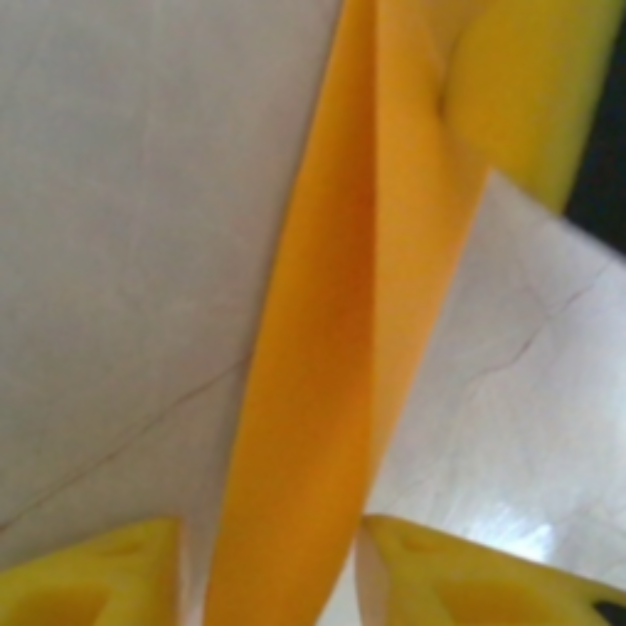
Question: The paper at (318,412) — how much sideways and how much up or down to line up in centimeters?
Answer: 0.9 cm right; 1.2 cm up

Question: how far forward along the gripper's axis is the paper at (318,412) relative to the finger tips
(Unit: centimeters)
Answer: 1.9 cm

